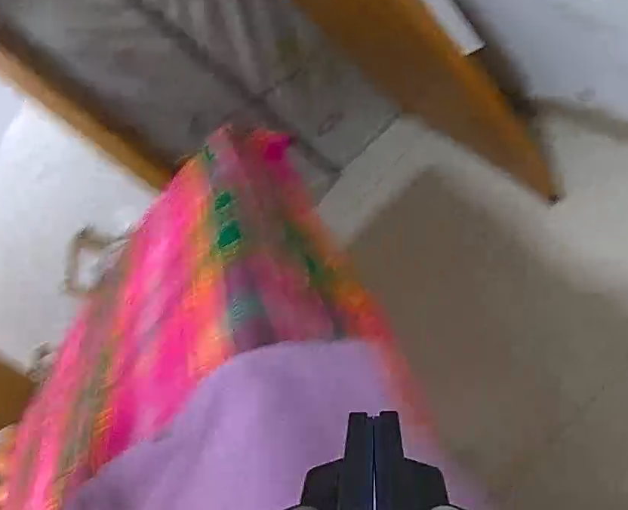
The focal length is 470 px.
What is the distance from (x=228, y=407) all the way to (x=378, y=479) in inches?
4.22

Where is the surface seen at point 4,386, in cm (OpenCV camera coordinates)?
(-123.2, 46.5, 146.7)

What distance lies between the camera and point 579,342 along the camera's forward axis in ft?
2.52

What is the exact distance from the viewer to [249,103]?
1.79 m

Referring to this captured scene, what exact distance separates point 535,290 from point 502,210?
0.959ft

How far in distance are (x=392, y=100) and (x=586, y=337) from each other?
1.37 meters

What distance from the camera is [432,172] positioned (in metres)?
1.49

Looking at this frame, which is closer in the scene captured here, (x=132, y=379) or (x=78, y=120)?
(x=132, y=379)

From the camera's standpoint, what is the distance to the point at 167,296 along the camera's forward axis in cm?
37.8

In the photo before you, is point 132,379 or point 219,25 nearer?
point 132,379

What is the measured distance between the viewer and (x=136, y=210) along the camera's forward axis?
156.1 cm

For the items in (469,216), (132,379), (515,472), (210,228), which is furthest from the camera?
(469,216)

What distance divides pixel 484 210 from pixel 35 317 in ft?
5.50

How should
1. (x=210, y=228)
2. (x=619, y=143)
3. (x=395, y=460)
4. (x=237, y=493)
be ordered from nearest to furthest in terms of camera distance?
1. (x=395, y=460)
2. (x=237, y=493)
3. (x=210, y=228)
4. (x=619, y=143)

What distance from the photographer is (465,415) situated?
2.873 ft

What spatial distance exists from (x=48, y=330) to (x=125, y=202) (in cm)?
63.2

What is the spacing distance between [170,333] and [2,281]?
1643 mm

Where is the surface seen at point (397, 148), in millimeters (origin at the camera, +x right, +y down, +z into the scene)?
(321, -426, 1779)

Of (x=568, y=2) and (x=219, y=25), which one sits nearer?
(x=568, y=2)

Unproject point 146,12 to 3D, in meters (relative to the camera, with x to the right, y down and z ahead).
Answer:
(-0.672, -0.946, 1.540)

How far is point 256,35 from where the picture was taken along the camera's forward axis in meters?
1.68

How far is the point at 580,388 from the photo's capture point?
716mm

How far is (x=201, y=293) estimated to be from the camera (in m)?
0.31
